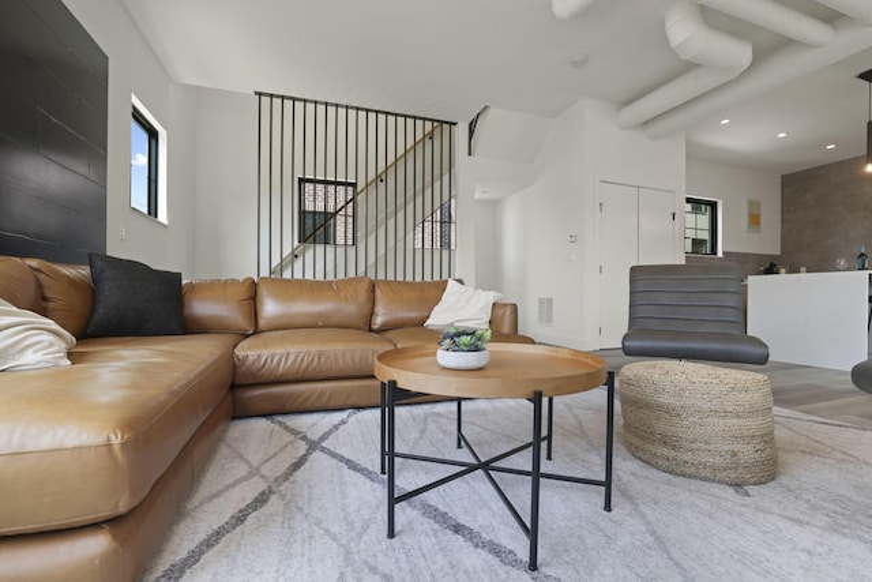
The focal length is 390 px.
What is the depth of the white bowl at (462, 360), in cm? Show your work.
Opposite edges: (436, 358), (489, 358)
Physical span ≈ 16.5 cm
Apparent span = 489 − 436 = 53 px
Depth = focal length × physical span / apparent span = 390 × 16.5 / 53 = 121.4 cm
